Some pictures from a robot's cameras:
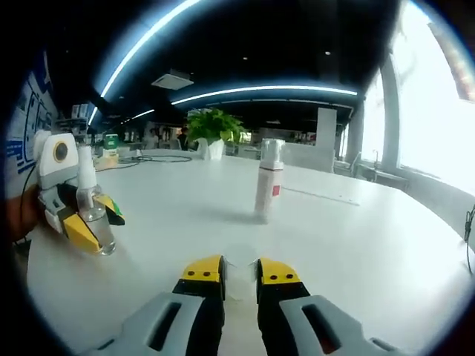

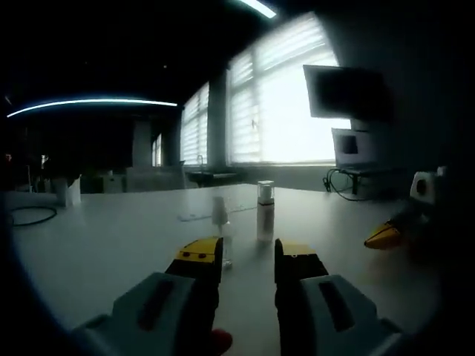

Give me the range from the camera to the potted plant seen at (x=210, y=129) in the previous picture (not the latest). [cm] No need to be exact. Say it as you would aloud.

Eighty centimetres.

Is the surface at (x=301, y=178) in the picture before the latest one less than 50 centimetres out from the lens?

No.

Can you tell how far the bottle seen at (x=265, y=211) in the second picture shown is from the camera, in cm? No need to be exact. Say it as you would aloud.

Twenty-eight centimetres.

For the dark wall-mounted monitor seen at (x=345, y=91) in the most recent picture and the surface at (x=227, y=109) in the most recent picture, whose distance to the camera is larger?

The surface at (x=227, y=109) in the most recent picture.

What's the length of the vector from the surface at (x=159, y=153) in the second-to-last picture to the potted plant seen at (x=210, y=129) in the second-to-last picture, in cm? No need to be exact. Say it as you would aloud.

Sixty centimetres.

